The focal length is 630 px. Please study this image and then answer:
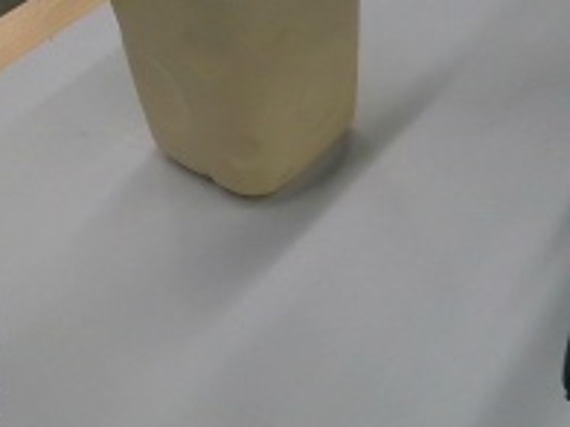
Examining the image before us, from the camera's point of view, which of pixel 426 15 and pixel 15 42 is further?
pixel 15 42

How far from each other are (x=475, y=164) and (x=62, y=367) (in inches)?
7.93

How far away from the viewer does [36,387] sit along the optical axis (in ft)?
0.77

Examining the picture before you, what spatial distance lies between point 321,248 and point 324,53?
0.264 feet

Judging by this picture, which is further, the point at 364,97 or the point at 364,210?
the point at 364,97

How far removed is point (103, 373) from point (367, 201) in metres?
0.14

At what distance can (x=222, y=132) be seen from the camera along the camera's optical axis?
25.9cm

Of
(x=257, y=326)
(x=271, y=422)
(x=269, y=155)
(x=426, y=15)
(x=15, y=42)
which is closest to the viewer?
(x=271, y=422)

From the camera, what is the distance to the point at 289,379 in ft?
0.76

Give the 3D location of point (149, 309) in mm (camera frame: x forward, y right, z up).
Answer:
(257, -57, -40)

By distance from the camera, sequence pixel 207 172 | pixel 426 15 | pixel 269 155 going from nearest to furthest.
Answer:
pixel 269 155 < pixel 207 172 < pixel 426 15

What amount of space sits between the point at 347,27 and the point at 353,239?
88 millimetres

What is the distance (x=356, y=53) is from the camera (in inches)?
11.16

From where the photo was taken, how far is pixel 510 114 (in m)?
0.32

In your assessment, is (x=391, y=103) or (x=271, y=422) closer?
(x=271, y=422)

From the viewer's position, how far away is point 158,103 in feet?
0.91

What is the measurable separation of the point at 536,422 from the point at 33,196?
0.24 metres

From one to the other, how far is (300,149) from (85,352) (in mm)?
127

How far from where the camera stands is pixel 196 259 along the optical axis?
27.3cm

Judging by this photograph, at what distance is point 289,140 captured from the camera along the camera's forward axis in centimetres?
27.4

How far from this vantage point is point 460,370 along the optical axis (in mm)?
232

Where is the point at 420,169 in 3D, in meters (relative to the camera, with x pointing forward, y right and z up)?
(0.300, 0.061, 0.020)

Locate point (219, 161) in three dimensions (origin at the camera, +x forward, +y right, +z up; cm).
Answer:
(27.4, -2.9, 2.3)
